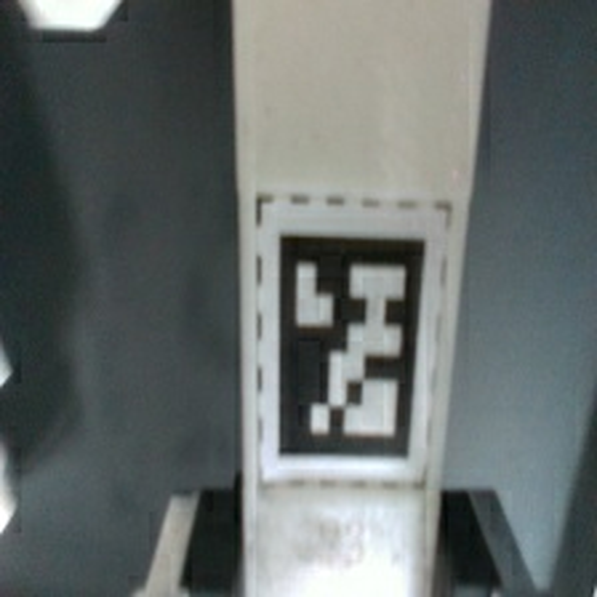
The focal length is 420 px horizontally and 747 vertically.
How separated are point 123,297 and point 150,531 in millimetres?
56

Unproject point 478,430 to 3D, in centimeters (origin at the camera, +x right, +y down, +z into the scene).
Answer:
(6.8, 3.0, 16.4)

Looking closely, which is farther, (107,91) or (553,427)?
(553,427)

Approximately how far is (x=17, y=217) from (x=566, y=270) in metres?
0.19

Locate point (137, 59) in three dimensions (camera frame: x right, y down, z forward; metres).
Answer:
(-0.053, -0.042, 0.136)

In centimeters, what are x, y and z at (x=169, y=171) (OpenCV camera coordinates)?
(-4.5, -2.3, 14.3)

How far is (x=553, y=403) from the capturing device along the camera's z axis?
0.534 feet

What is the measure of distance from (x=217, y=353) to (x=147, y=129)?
0.163 ft

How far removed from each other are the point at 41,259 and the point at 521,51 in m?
0.17

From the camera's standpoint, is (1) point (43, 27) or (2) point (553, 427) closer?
(1) point (43, 27)

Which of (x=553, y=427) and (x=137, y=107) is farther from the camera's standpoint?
(x=553, y=427)

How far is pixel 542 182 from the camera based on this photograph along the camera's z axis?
14.7 cm

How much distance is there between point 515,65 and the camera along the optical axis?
139mm

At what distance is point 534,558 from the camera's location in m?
0.18

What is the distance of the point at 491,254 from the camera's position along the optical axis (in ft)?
0.50

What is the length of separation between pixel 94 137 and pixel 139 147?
0.048 feet

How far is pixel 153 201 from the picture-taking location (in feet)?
0.47

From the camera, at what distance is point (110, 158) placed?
141mm

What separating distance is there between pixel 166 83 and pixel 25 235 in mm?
59

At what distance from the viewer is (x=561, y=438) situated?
0.17m

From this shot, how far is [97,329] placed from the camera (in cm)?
15.3
